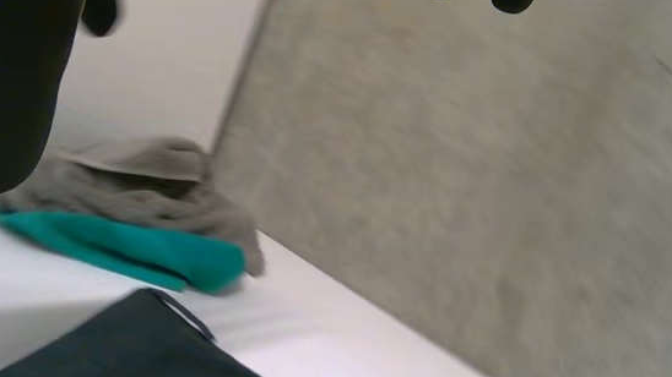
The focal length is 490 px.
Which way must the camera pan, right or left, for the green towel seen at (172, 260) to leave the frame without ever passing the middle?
Right
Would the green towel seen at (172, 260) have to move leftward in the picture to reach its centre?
No
